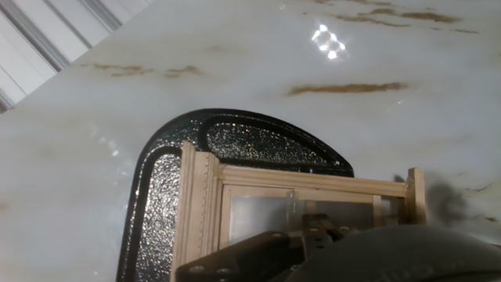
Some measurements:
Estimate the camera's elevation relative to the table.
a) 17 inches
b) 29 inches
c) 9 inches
c
